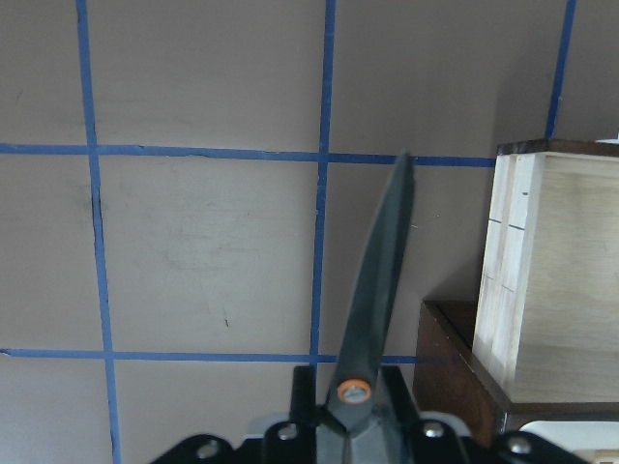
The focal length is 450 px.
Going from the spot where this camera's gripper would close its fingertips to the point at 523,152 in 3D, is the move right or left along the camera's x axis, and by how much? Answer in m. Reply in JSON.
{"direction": "right", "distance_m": 0.149}

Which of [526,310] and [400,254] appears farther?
[526,310]

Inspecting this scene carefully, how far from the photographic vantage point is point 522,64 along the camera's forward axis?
46.1 cm

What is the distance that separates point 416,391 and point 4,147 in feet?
1.739

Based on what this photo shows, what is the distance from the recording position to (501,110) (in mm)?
472

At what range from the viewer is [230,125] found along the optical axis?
46.7cm

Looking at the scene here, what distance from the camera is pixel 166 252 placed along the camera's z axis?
0.498m

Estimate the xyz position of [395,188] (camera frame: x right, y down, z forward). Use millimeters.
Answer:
(21, -11, 118)

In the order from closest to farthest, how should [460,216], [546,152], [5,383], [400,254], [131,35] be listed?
1. [400,254]
2. [546,152]
3. [131,35]
4. [460,216]
5. [5,383]

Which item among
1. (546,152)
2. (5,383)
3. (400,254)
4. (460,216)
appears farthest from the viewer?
(5,383)

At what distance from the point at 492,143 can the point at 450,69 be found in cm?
9.2

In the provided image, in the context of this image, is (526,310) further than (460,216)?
No

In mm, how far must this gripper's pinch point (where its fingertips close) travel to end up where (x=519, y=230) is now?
240

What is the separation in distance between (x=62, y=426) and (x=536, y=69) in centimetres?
68.4

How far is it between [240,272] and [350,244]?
0.422 ft

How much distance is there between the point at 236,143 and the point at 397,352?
30.7 centimetres

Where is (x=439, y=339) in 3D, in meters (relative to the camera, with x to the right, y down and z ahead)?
(0.128, 0.111, 0.457)

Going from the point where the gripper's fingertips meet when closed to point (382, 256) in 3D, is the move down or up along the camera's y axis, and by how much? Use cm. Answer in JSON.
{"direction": "up", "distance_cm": 5.1}

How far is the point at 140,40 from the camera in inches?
17.47

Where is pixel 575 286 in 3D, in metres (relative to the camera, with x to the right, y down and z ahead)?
(0.231, 0.049, 0.393)

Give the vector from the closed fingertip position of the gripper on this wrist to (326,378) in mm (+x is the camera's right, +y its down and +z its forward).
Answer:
(3, 121, 384)

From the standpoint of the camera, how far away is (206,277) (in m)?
0.507

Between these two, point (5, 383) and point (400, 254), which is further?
point (5, 383)

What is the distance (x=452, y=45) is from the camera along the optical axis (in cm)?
45.5

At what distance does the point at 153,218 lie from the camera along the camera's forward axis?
48.8cm

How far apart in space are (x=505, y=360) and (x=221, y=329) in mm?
311

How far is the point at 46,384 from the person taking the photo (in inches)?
21.00
